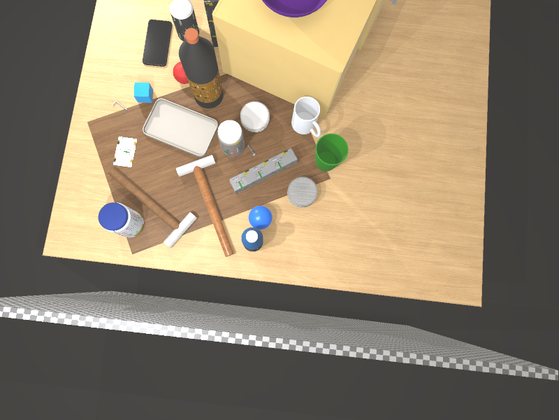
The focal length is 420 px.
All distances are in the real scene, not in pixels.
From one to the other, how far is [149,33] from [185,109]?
267 mm

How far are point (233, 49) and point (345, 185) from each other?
1.608 ft

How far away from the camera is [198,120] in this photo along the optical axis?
1236mm

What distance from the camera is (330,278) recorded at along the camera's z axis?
3.862 feet

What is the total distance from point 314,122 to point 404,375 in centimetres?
117.8

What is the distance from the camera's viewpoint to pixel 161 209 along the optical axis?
1.167 m

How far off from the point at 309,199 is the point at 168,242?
41.1cm

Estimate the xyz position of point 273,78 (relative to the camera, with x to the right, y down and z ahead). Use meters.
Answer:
(-0.017, -0.366, 1.161)

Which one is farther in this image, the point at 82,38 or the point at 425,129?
the point at 82,38

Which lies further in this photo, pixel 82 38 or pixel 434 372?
pixel 82 38

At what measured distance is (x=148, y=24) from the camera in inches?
50.30

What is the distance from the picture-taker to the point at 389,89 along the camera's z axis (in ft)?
4.205

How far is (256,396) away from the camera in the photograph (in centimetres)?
170.4

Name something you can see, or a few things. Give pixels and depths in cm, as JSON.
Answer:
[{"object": "card", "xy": [125, 152], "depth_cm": 121.3}, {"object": "ball", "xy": [260, 217], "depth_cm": 113.1}, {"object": "cube", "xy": [143, 92], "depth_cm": 120.2}, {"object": "box", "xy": [263, 171], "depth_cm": 117.4}]

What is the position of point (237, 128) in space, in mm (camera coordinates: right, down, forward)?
(-110, -216, 1106)

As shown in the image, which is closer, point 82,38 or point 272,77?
point 272,77

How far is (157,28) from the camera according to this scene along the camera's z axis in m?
1.276

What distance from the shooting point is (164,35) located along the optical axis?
4.178ft
